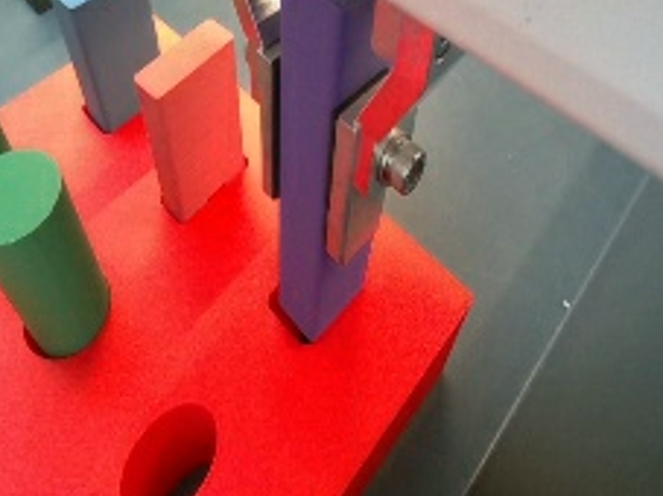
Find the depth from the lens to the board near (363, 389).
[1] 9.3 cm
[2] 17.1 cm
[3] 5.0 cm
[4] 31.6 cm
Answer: [2] 17.1 cm
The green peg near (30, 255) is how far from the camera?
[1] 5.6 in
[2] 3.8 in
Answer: [1] 5.6 in
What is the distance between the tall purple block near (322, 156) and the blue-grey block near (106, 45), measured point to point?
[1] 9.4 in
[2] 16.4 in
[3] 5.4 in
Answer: [3] 5.4 in
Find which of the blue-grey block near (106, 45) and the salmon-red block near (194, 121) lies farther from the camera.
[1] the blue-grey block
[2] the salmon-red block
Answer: [1] the blue-grey block
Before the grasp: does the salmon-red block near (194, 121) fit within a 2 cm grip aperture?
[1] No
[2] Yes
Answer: [1] No
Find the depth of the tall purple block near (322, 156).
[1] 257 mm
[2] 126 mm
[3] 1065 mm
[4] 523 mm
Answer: [2] 126 mm
